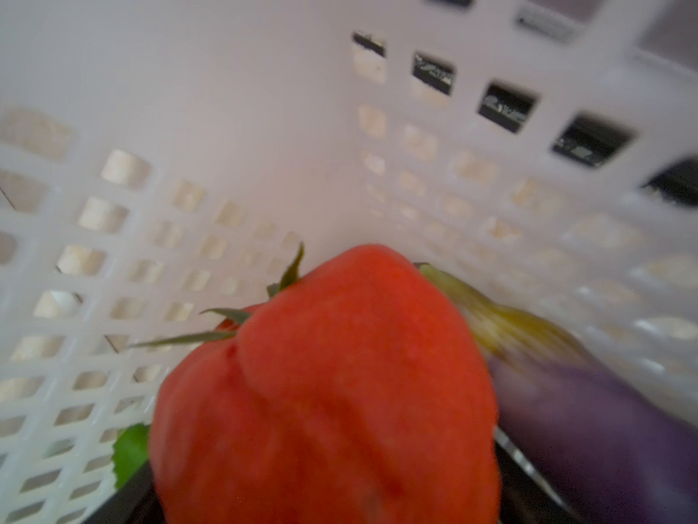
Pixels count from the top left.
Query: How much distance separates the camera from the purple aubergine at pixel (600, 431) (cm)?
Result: 7 cm or so.
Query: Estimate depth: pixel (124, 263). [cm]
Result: Approximately 6 cm.
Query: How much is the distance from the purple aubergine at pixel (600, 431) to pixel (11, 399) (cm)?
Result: About 13 cm, straight-line.
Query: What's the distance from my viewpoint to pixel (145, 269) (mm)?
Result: The camera is 68 mm from pixel (145, 269).
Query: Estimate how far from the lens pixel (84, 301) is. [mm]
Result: Depth: 61 mm.
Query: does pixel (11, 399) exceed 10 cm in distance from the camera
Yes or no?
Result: No
